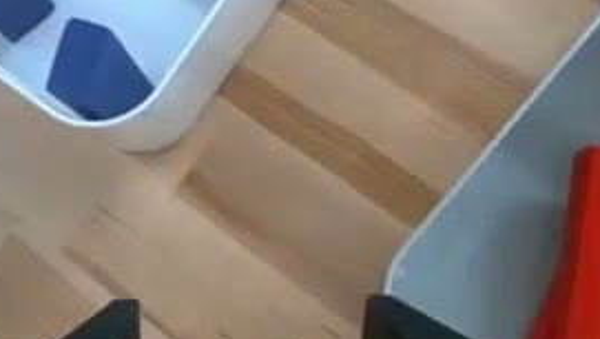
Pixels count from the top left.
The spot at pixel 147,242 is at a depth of 282 mm.
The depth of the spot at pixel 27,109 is 292 mm.
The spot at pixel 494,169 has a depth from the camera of 290 mm.
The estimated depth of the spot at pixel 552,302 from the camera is 271 mm.
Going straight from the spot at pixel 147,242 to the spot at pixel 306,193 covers 66 mm.
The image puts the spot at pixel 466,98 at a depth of 297 mm.
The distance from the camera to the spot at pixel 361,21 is 302 mm.
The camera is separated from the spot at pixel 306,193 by 288 mm.
